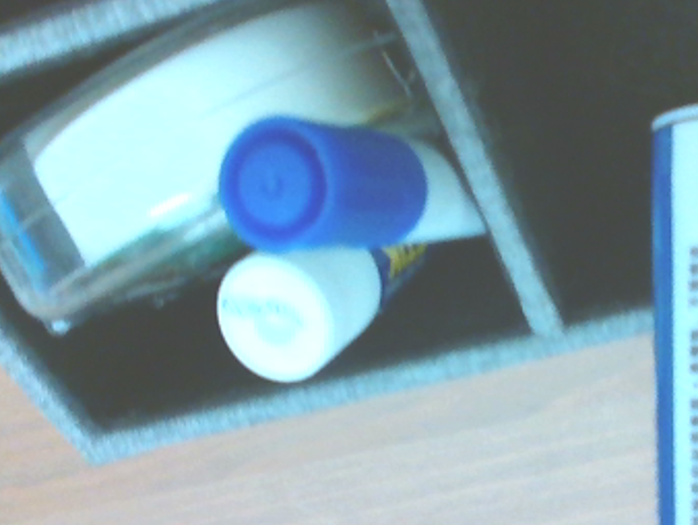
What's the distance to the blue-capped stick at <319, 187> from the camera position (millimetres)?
144
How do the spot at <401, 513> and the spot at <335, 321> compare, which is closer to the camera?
spot at <335, 321>
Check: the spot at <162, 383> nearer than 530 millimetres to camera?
yes
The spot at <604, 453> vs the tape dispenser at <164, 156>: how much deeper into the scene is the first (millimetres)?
110
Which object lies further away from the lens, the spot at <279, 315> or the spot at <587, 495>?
spot at <587, 495>
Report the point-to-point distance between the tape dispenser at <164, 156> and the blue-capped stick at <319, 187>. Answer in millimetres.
40
